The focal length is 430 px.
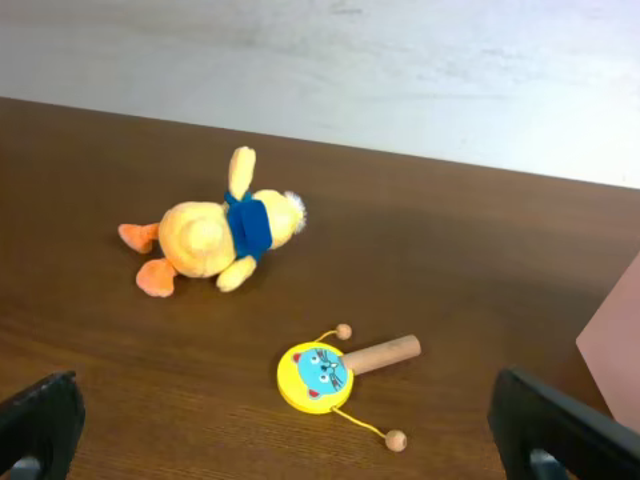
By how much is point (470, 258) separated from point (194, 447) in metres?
0.307

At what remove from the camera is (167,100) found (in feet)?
1.986

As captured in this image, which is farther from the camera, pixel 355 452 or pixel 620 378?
pixel 620 378

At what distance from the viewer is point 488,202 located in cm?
53.3

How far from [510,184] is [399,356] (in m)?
0.366

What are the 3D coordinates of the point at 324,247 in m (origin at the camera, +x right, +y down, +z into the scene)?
(0.004, 0.007, 0.416)

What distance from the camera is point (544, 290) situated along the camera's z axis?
40.6 cm

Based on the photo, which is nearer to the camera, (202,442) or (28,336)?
(202,442)

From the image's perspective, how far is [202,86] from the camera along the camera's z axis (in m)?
0.589

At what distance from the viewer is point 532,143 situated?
59.1 cm

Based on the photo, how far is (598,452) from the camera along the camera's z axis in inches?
2.63

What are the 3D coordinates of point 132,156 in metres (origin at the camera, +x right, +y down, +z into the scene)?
(-0.231, -0.102, 0.516)

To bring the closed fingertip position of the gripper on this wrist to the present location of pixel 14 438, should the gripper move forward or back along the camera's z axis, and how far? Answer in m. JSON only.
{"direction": "back", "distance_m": 0.026}

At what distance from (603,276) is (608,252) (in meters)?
0.053

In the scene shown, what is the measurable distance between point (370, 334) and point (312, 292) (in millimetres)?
60

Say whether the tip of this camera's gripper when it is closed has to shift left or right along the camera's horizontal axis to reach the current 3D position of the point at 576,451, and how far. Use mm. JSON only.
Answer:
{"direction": "right", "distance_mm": 49}

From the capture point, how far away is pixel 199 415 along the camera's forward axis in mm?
256

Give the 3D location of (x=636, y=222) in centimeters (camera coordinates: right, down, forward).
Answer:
(37.5, -2.1, 53.7)

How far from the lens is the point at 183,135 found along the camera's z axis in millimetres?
584

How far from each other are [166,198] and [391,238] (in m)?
0.239

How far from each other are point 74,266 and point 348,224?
260 millimetres

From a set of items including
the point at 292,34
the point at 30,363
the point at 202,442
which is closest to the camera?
the point at 202,442

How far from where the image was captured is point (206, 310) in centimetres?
32.8

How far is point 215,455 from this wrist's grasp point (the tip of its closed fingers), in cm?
17.5

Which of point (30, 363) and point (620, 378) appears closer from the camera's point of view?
point (30, 363)

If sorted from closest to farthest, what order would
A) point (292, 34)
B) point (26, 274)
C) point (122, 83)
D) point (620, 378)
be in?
point (620, 378) → point (26, 274) → point (292, 34) → point (122, 83)

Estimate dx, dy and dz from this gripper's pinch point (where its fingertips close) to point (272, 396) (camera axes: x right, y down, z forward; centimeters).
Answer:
(-2.3, 6.6, 18.0)
